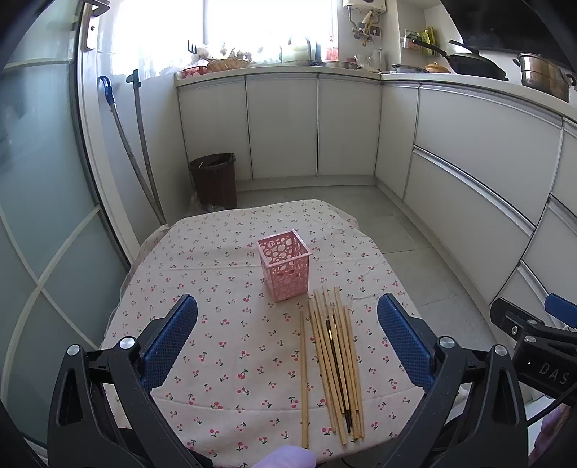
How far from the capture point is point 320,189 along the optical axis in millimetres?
1399

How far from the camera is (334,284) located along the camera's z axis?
42.7cm

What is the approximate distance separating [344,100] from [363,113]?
141mm

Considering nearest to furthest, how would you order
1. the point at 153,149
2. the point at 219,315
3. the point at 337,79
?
the point at 219,315 < the point at 153,149 < the point at 337,79

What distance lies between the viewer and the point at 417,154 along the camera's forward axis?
876mm

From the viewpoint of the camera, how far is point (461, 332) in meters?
0.526

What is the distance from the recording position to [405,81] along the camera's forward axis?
794 mm

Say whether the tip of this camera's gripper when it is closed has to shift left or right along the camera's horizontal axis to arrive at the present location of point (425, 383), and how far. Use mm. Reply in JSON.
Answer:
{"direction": "right", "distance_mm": 50}

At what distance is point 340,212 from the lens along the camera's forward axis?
0.686 meters

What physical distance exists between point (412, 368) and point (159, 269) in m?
0.537

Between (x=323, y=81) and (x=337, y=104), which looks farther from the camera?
(x=337, y=104)

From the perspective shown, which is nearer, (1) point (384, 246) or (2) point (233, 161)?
(1) point (384, 246)

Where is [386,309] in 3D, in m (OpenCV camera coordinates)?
(0.048, 0.037, 0.099)

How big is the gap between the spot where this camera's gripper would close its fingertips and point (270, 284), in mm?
243

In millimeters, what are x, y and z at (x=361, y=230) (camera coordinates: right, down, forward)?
(348, -22, 1026)

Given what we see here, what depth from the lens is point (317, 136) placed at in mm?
1206

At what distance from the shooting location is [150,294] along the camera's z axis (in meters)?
0.402

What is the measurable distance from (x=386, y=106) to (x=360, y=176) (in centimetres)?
50.7

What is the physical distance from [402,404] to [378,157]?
136.2 centimetres

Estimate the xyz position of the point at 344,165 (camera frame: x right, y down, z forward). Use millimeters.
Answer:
(353, -442, 1336)

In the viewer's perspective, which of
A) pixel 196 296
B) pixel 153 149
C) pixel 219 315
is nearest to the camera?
pixel 219 315

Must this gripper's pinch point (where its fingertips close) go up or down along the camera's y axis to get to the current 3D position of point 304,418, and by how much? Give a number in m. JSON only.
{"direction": "down", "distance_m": 0.211}

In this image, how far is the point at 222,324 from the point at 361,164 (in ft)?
4.257

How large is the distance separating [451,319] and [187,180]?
1456 millimetres

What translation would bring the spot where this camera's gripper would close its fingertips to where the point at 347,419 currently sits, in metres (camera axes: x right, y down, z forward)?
(0.080, 0.214, 0.083)

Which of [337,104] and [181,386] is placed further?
[337,104]

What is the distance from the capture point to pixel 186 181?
1183 mm
